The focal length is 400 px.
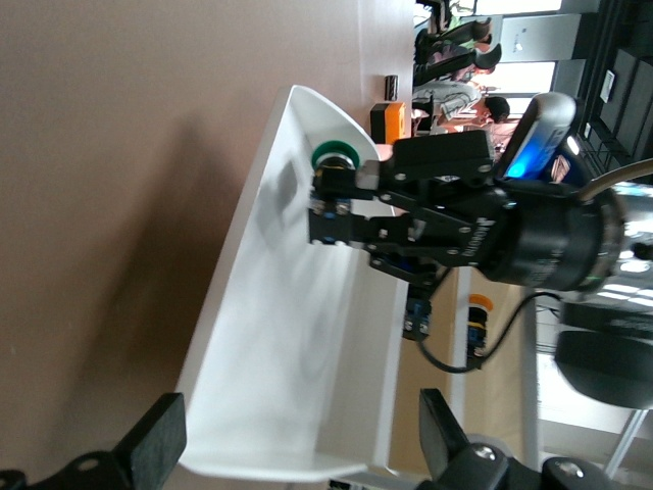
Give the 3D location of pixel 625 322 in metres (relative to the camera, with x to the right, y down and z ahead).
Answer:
(0.212, 0.052, 0.280)

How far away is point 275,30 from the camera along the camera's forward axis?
0.43m

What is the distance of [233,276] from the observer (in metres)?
0.23

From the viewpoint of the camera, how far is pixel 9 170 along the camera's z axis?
0.616 ft

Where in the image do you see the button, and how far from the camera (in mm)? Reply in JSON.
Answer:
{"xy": [335, 155], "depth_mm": 295}

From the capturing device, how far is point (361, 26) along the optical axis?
2.447ft

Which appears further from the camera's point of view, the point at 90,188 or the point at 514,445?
the point at 514,445

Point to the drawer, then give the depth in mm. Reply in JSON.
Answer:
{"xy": [295, 338], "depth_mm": 348}

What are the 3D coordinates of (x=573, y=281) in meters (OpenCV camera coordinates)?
(0.157, 0.020, 0.251)

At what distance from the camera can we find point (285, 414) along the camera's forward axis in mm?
332

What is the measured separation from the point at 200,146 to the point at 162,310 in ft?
0.44

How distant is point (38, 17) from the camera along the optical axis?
0.639ft

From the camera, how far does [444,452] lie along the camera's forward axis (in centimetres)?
11.5

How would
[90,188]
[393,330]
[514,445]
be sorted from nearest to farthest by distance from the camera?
1. [90,188]
2. [514,445]
3. [393,330]

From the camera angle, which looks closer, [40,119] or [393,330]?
[40,119]

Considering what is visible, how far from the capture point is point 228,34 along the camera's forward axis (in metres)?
0.34

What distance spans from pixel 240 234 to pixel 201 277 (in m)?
0.12

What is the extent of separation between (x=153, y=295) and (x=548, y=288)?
0.28m
